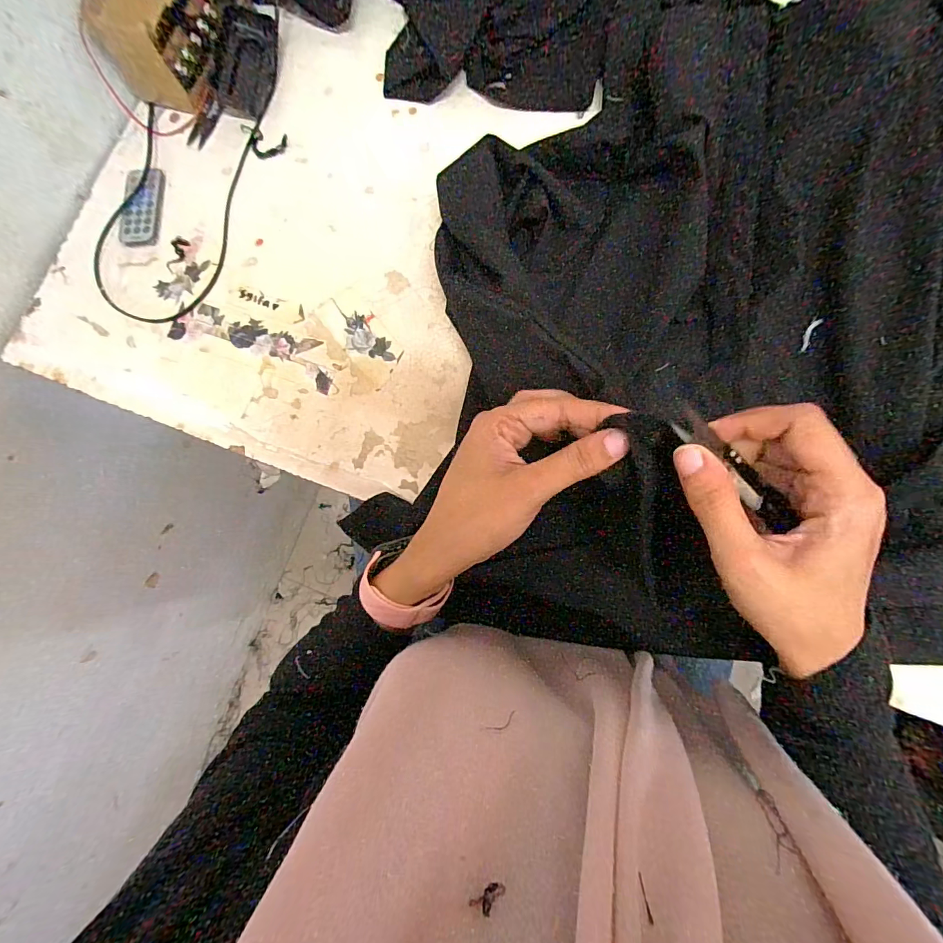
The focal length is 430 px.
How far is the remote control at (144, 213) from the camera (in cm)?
43.6
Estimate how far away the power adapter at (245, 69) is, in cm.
44.4
